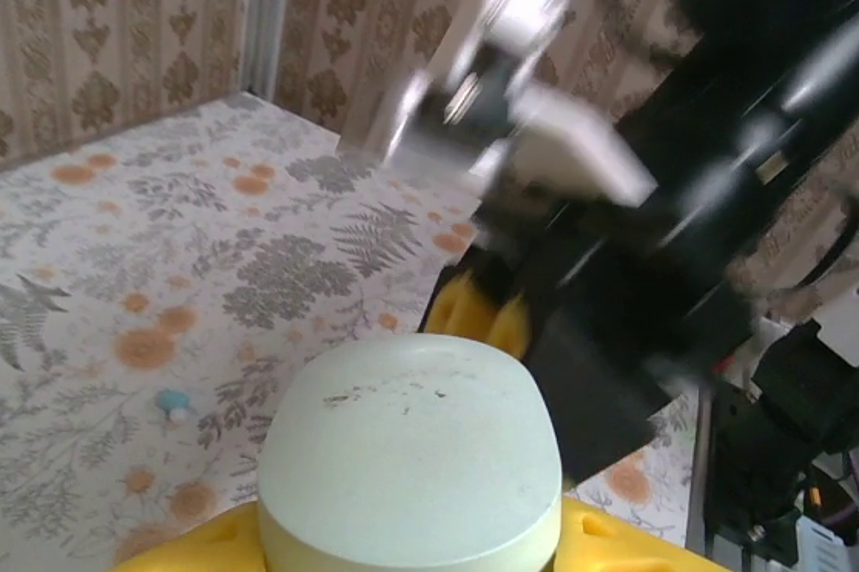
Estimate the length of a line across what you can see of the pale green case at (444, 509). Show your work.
Physical size ≈ 3.5 cm
Opposite edges: (259, 509), (560, 509)
Size in the image = 560 - 259 = 301 px
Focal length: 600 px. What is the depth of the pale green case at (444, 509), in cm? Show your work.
Depth = focal length · physical size / size in the image = 600 · 3.5 / 301 = 7.0 cm
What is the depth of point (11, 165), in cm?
61.5
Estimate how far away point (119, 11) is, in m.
0.67
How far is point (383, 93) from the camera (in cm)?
15.5
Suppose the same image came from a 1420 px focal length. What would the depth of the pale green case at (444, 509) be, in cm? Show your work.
Depth = focal length · physical size / size in the image = 1420 · 3.5 / 301 = 16.5 cm
